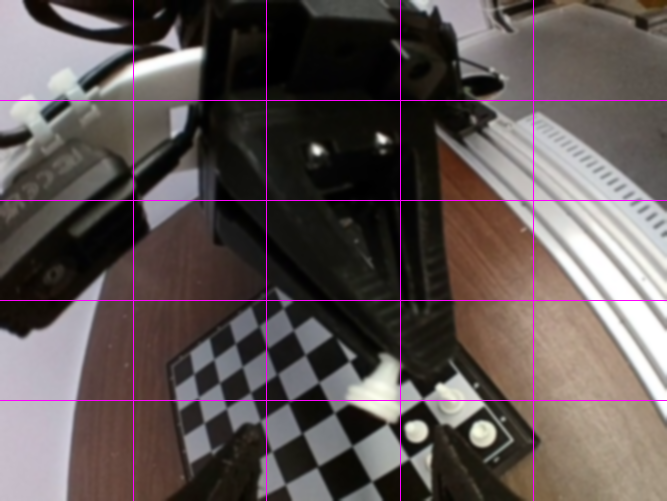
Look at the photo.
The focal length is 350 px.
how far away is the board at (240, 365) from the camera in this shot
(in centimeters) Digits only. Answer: 32.7
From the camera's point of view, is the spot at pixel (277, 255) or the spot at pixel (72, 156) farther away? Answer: spot at pixel (277, 255)
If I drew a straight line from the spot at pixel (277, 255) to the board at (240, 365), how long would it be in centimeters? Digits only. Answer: 26.1
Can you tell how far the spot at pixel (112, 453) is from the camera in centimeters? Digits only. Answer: 34.8
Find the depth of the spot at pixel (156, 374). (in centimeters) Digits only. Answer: 39.7
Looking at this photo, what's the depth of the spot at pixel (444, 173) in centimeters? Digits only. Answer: 38.6
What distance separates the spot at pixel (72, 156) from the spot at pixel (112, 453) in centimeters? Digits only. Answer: 46.4
